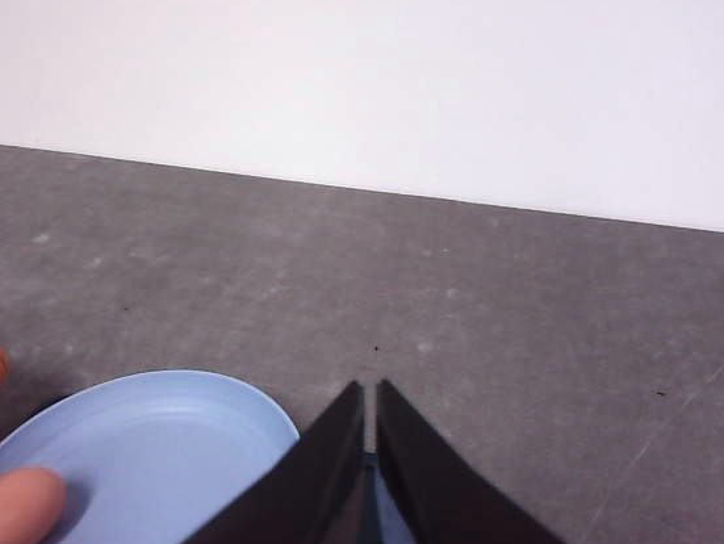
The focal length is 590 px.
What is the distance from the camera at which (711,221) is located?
0.685 meters

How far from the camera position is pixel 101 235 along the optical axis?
2.092 ft

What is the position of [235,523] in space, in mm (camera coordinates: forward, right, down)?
(73, -15, 30)

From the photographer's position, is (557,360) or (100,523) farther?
(557,360)

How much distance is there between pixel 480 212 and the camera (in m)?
0.712

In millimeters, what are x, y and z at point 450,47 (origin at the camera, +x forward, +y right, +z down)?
(640, 96, -244)

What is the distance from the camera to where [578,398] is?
0.463 m

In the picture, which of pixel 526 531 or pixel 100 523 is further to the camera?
pixel 100 523

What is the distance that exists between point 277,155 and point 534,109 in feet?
1.034

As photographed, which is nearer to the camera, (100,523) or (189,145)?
(100,523)

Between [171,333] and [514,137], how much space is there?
430 mm

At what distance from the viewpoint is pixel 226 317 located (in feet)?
1.741

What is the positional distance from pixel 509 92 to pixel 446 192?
0.141 metres

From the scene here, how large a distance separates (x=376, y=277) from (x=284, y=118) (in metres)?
0.260

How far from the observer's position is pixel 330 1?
2.103 ft

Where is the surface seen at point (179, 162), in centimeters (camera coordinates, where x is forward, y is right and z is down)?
(78.8, -24.2, -14.6)

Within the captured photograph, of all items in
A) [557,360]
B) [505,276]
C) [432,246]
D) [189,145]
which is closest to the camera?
[557,360]

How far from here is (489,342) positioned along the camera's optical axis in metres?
0.514

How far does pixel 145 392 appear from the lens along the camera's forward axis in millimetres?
417

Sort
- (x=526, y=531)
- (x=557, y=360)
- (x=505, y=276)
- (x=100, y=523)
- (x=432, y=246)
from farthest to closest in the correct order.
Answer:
(x=432, y=246)
(x=505, y=276)
(x=557, y=360)
(x=100, y=523)
(x=526, y=531)

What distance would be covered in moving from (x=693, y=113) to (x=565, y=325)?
0.288m

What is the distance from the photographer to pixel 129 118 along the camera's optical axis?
76.9 cm

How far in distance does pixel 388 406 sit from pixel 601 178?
648 millimetres
